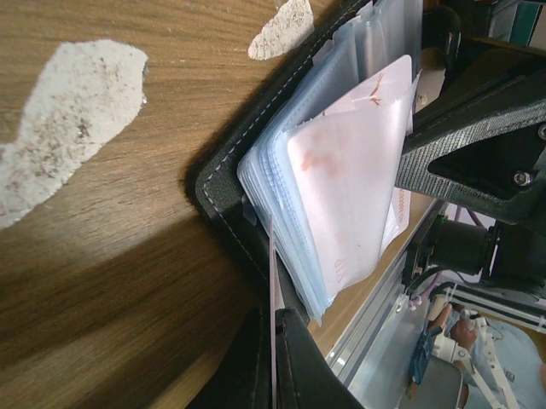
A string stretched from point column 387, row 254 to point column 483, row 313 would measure 59 cm.
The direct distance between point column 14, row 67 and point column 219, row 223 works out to 5 cm.
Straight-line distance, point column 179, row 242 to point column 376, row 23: 10 cm.
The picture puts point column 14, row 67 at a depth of 4 cm.
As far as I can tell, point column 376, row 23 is 12 cm from the camera.
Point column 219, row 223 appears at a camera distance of 8 cm.
